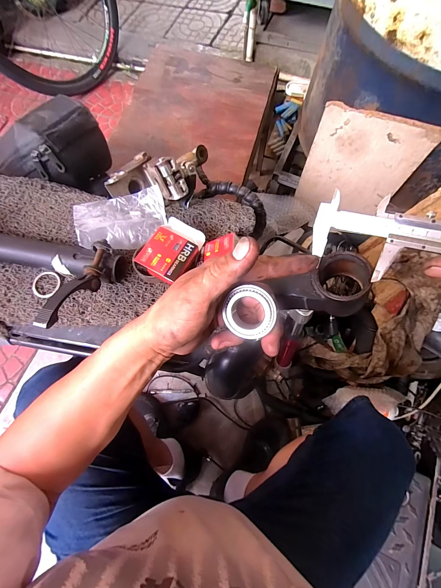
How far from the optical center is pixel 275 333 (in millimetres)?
248

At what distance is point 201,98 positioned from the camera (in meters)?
0.679

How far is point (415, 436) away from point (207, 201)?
878 mm

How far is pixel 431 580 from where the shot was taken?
623mm

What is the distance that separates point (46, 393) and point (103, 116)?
1.364m

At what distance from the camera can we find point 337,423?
0.455m

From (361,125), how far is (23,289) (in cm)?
68.3

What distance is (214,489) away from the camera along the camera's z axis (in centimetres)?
72.6

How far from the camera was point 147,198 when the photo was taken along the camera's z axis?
358mm

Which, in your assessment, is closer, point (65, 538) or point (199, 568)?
point (199, 568)

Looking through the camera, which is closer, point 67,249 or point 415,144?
point 67,249

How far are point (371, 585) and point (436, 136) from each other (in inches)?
40.15

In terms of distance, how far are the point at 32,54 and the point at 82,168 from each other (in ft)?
4.907

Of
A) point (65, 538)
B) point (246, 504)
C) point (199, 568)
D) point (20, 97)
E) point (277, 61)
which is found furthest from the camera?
point (20, 97)

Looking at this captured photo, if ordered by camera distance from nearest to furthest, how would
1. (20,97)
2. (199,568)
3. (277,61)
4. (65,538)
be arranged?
(199,568)
(65,538)
(277,61)
(20,97)

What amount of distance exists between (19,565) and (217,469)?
0.627 m

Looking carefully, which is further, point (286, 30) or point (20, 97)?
point (20, 97)

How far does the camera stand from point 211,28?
1280 millimetres

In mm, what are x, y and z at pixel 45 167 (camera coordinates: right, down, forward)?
(-264, -191, 403)

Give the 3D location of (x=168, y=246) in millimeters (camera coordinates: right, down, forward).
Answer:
(-62, -57, 319)

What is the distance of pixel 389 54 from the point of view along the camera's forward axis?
479mm

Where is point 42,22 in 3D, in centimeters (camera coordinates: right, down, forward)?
(-76.2, -116.1, 113.8)

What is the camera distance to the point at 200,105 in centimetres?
67.2
